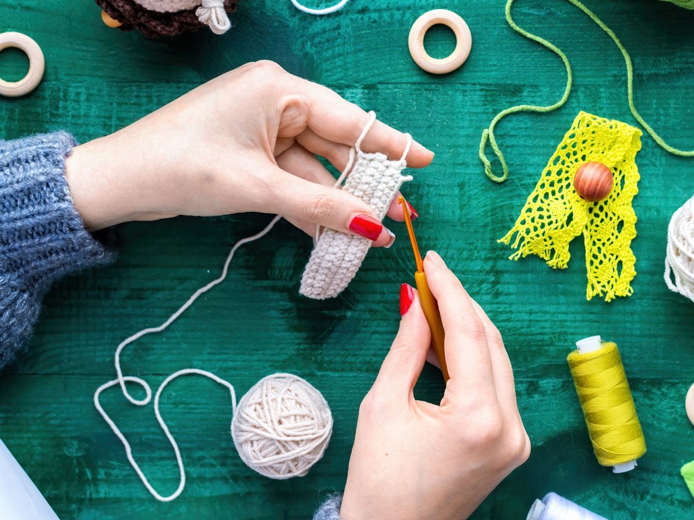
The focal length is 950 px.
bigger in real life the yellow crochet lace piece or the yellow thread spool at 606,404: the yellow crochet lace piece
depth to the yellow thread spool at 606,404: 52.0 centimeters
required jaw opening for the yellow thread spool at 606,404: 2.9 centimeters
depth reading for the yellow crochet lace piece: 54.1 centimeters
